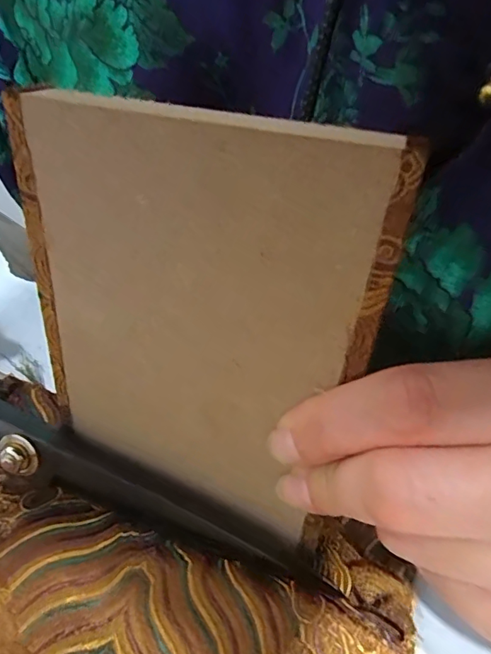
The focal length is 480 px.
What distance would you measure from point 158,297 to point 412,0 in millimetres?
117

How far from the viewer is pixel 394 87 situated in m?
0.153

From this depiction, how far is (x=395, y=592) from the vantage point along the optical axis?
0.525 feet

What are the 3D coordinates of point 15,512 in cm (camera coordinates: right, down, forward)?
(-8.3, 6.7, 17.1)

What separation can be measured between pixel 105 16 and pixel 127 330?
17.3cm

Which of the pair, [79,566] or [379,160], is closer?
[379,160]

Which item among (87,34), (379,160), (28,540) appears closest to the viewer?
(379,160)

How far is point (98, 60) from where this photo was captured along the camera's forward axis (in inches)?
9.09

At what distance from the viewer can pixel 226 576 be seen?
0.154 metres

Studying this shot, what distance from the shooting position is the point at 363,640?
5.72 inches

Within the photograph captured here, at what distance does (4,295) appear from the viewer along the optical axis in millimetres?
283

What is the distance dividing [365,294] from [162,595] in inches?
4.45

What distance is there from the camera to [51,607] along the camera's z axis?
14.7cm

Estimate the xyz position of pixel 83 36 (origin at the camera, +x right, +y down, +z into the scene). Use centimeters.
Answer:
(-7.9, -14.1, 22.5)

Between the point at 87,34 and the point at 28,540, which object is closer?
the point at 28,540

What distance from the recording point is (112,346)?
139 millimetres

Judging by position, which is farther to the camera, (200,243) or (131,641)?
(131,641)

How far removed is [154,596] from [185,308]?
93 mm

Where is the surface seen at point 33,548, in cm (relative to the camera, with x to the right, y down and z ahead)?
(-7.1, 7.4, 15.9)

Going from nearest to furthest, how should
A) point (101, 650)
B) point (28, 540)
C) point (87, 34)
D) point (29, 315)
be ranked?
point (101, 650) < point (28, 540) < point (87, 34) < point (29, 315)

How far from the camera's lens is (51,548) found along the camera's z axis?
0.522 ft

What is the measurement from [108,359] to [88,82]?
16.8 centimetres

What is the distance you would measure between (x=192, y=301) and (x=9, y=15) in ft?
0.705
